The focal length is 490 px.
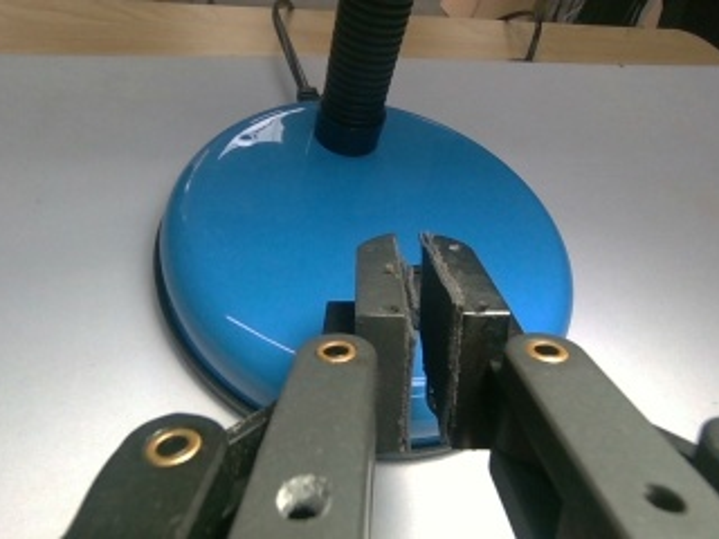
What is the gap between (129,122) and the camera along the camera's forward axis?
0.20m

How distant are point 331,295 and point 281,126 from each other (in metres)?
0.08

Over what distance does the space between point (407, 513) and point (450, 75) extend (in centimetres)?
23.7

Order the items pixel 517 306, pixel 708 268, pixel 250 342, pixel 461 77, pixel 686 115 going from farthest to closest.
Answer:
pixel 686 115, pixel 461 77, pixel 708 268, pixel 517 306, pixel 250 342

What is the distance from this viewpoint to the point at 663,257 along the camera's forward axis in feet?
0.72

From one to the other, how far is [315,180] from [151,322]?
0.07m

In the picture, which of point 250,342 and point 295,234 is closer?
point 250,342

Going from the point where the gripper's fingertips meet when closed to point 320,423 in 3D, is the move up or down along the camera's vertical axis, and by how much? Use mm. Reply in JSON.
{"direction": "down", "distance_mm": 16}

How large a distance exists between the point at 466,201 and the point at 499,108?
4.81 inches

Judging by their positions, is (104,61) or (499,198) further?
(104,61)

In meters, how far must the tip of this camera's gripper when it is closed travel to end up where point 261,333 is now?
0.04

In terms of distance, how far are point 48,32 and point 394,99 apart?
7.65 inches

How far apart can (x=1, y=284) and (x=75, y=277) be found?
0.066 ft

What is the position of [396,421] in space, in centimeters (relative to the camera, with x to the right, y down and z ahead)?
(0.6, 2.5, 7.9)

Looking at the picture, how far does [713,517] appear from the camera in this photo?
0.04 meters

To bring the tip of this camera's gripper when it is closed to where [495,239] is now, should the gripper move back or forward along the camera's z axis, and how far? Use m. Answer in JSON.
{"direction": "forward", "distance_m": 0.052}

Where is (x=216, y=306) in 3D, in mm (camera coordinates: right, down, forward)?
(-38, 10, 131)

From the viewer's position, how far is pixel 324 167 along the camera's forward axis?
0.17 meters

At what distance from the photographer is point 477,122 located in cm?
25.6

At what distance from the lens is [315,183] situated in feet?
0.54

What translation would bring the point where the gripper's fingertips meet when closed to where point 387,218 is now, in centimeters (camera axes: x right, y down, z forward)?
(-0.1, -1.9, 4.8)

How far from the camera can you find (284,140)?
17.5 centimetres

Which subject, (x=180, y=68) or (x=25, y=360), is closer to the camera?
(x=25, y=360)

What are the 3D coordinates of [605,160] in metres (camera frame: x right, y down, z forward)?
(0.131, -0.058, 0.258)

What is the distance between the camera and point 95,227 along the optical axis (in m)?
0.17

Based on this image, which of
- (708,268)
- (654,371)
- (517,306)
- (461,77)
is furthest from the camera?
(461,77)

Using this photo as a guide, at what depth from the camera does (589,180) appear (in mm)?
244
